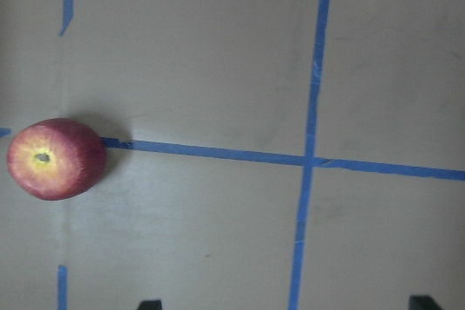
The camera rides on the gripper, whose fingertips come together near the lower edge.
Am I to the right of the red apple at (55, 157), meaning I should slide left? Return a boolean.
True
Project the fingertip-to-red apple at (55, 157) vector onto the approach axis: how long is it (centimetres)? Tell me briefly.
Close to 19.3 centimetres.
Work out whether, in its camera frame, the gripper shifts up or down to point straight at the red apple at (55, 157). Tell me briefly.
Go up.
